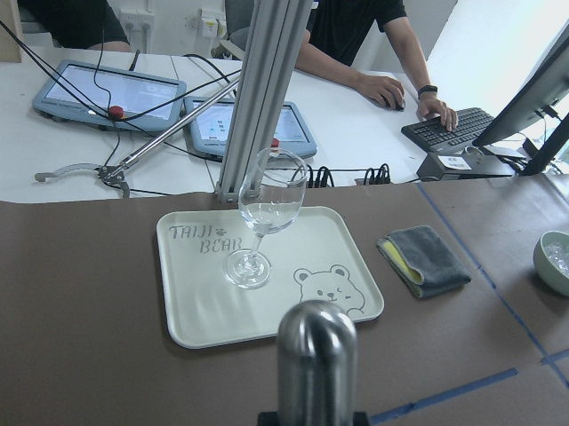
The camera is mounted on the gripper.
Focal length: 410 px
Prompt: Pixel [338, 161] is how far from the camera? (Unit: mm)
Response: about 1039 mm

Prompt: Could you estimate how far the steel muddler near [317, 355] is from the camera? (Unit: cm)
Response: about 13.4 cm

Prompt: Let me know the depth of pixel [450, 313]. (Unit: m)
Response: about 0.639 m

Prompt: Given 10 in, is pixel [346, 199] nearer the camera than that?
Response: no

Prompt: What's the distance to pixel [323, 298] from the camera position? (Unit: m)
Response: about 0.594 m

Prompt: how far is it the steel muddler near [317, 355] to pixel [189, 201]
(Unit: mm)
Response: about 558 mm

